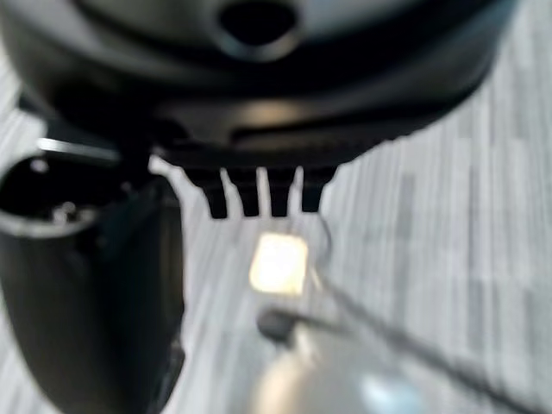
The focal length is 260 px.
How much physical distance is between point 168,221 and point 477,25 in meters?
0.08

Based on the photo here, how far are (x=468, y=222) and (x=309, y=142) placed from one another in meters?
0.79

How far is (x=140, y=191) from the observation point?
6.8cm

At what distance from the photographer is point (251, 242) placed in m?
0.72

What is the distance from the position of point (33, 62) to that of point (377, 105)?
67 millimetres

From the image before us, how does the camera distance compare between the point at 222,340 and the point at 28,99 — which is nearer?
the point at 28,99

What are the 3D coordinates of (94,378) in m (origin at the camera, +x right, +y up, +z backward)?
(-0.050, -0.045, -0.072)

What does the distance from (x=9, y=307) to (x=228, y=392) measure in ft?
2.09

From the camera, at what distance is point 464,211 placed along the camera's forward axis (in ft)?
2.27

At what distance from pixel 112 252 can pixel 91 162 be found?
2.2 centimetres

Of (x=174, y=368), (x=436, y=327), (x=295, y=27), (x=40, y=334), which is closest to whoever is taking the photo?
(x=295, y=27)

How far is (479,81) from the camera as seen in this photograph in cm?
5.9

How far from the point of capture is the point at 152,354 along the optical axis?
0.08 metres

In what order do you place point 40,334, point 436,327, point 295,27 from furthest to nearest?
point 436,327 > point 40,334 > point 295,27

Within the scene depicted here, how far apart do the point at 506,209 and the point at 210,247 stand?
796mm

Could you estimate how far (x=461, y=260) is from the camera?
2.138 ft

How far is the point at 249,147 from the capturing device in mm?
65

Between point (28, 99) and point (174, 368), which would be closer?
point (28, 99)

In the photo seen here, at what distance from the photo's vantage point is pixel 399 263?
2.161 feet

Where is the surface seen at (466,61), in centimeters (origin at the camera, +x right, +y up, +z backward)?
(3.8, 3.1, -5.2)

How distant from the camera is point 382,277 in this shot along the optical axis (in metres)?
0.65

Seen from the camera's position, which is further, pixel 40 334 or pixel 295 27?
pixel 40 334

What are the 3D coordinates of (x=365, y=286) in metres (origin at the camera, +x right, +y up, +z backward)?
(0.221, -0.175, -0.641)
